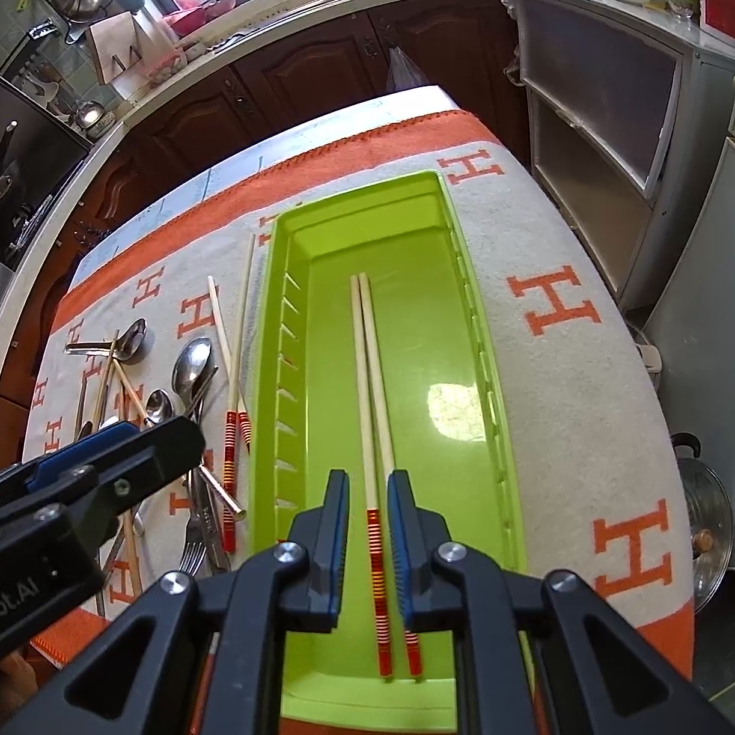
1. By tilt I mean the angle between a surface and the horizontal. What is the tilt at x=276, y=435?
approximately 83°
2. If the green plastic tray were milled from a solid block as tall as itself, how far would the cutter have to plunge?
approximately 4.3 cm
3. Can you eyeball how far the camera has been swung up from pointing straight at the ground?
approximately 31°
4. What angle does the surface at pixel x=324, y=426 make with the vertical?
approximately 89°
